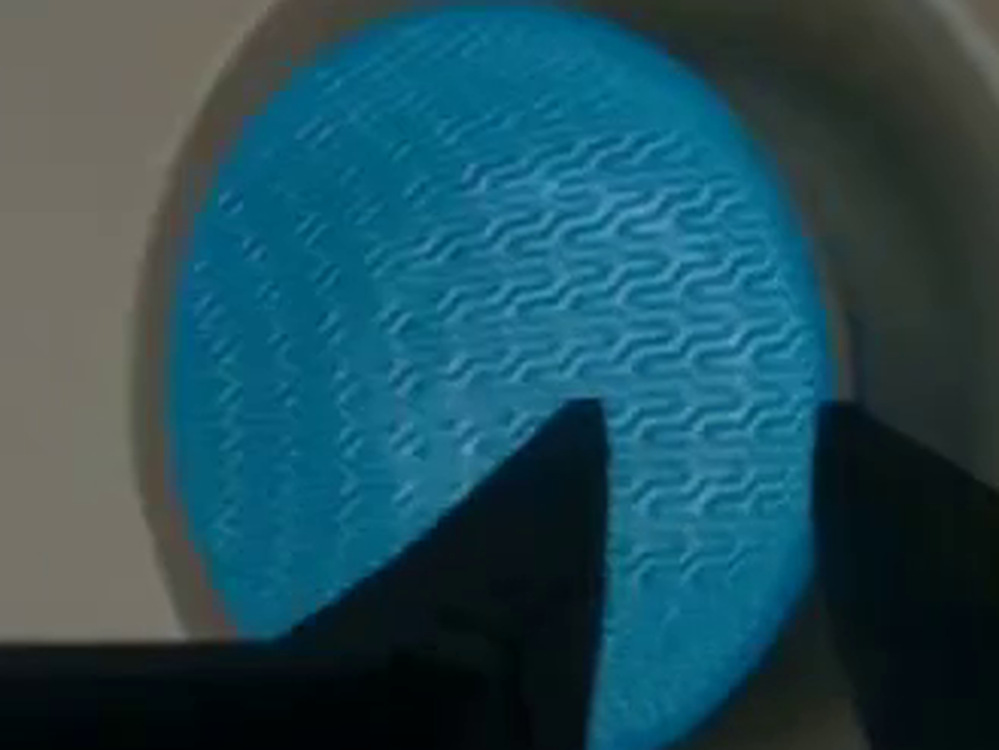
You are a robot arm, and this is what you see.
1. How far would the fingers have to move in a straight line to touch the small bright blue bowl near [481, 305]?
4.7 centimeters
